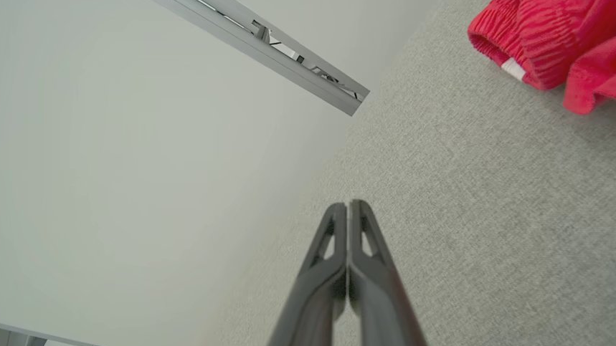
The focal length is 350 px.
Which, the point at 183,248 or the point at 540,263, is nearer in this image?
the point at 540,263

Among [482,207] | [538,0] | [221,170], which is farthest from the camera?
[221,170]

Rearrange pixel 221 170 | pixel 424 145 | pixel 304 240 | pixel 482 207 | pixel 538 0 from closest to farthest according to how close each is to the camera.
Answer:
1. pixel 538 0
2. pixel 482 207
3. pixel 424 145
4. pixel 304 240
5. pixel 221 170

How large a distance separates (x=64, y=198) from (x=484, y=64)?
86.6 cm

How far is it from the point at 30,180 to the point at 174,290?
40.9cm

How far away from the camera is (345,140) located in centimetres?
40.5

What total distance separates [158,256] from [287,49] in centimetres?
58.5

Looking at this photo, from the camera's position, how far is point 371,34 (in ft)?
2.153

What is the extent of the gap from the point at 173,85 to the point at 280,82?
0.650 ft

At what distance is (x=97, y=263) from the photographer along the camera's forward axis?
0.896 metres

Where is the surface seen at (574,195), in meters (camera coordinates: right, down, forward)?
(0.114, 0.009, 0.140)

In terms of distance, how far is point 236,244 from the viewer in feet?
2.919

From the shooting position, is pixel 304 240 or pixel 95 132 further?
pixel 95 132

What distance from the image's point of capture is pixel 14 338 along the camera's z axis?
3.890 ft

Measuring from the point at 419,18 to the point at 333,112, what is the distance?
0.240m

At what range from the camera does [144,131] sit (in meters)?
0.738

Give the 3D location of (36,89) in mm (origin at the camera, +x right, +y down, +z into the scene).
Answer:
(-491, -151, 686)

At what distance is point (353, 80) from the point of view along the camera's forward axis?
0.704 metres

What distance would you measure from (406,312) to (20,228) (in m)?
1.016

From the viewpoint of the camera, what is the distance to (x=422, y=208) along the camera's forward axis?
0.219 meters

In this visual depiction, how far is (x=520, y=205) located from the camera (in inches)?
6.30

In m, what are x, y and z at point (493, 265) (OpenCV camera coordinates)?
(0.088, 0.044, 0.159)

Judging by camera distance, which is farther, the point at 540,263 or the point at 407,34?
the point at 407,34
